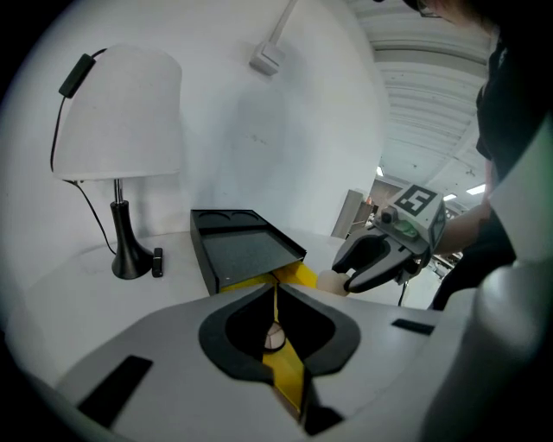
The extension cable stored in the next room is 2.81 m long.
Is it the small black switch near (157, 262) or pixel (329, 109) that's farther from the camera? Pixel (329, 109).
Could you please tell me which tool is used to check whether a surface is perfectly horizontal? A spirit level
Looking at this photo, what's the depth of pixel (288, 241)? 33.0 cm.
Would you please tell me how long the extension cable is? 2.81 m
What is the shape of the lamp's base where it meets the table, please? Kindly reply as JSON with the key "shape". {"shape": "round"}
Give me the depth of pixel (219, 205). 39.5 cm.
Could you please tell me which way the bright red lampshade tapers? The lampshade is white, not red.
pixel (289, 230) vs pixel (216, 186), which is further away Pixel (289, 230).
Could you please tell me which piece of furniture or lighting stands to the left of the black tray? A table lamp stands to the left of the black tray.
